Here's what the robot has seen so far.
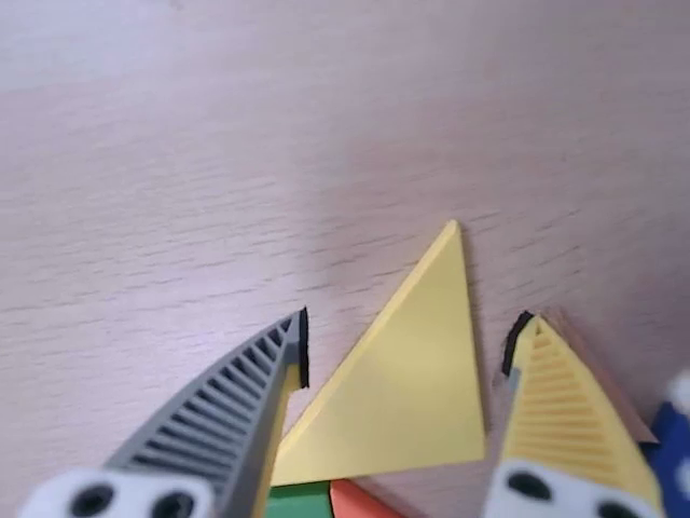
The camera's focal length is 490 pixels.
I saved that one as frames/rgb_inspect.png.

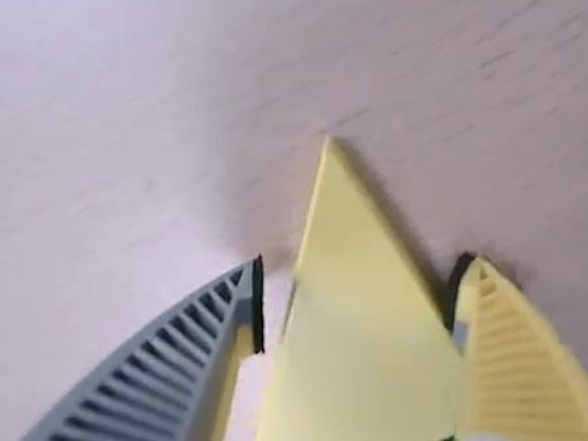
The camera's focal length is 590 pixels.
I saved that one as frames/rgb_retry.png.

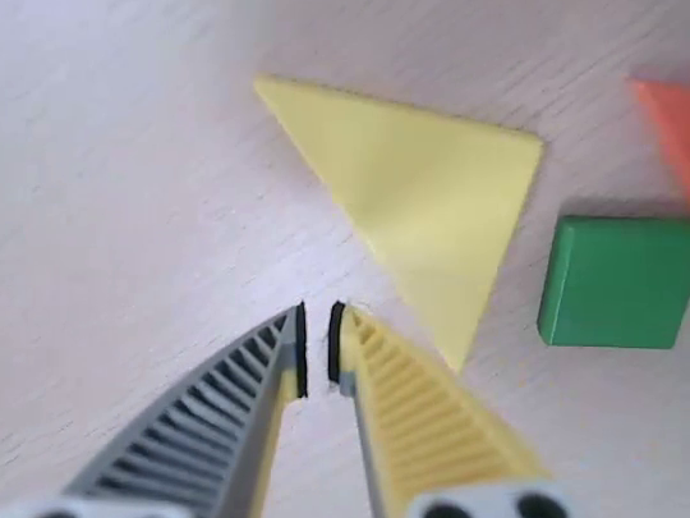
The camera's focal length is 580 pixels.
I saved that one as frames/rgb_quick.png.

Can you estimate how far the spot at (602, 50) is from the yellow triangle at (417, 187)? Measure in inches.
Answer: roughly 2 in
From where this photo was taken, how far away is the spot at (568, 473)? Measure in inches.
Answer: roughly 7 in
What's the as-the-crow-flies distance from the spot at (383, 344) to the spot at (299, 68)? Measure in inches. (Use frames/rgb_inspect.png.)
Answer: roughly 3 in
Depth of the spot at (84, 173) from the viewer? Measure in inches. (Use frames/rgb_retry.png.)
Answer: roughly 5 in
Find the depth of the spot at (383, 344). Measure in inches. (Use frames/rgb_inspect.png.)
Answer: roughly 5 in
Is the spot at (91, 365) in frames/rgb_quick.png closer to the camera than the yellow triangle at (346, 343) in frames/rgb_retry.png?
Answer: no
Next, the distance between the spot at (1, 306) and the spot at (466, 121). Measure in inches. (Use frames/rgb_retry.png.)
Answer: roughly 4 in
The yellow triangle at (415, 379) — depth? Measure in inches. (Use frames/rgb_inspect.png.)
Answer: roughly 5 in
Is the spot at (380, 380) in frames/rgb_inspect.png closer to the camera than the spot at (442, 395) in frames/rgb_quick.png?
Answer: no
